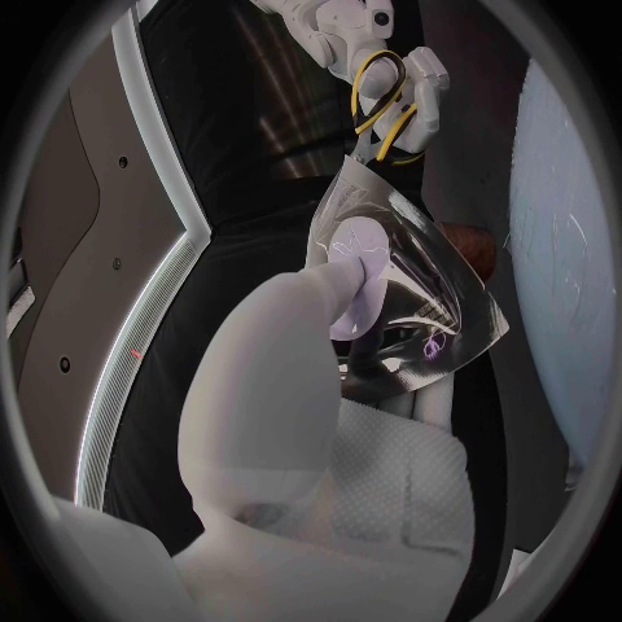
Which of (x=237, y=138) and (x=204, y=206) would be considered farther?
(x=204, y=206)

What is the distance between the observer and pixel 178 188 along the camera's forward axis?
1.04m

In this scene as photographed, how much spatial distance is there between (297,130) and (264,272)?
0.72 meters

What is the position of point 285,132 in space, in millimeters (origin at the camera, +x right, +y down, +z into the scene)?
(-161, -861, 848)

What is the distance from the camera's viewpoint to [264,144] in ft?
3.00

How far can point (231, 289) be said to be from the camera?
3.339 feet

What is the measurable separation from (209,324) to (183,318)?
306 mm

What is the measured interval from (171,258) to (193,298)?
1.270 ft

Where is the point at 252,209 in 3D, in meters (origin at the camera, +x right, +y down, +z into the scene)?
(-0.476, -0.646, 1.256)

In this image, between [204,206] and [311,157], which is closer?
[311,157]

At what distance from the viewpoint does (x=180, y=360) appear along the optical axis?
840 millimetres

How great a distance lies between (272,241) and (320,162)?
1.680ft

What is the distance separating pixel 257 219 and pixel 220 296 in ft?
1.90

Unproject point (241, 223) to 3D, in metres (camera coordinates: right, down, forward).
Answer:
(-0.594, -0.592, 1.343)

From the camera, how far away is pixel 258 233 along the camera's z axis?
4.070ft

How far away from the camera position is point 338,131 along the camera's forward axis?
0.79 m

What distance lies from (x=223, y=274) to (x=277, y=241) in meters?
0.42

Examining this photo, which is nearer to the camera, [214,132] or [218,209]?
[214,132]

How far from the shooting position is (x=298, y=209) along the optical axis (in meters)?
1.15

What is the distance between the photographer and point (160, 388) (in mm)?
773

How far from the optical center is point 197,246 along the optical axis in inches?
53.07
